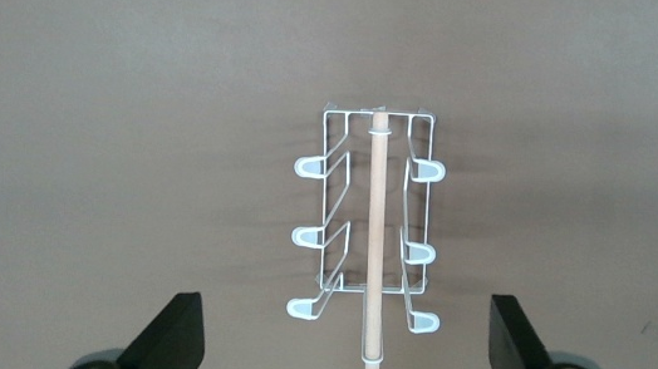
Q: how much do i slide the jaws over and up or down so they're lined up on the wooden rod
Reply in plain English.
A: It needs 12mm to the right and 47mm up.
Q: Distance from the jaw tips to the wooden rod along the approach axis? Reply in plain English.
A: The wooden rod: 261mm.
